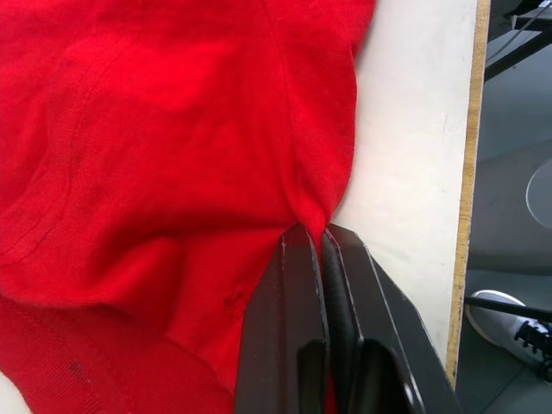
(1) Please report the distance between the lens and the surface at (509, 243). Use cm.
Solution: about 24.0 centimetres
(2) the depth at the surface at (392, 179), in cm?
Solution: about 10.2 centimetres
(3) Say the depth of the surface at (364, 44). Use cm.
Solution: about 11.2 centimetres
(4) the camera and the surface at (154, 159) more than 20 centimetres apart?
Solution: no
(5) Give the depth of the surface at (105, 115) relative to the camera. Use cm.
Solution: about 10.0 centimetres
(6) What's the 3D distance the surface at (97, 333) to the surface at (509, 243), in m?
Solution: about 0.262 metres
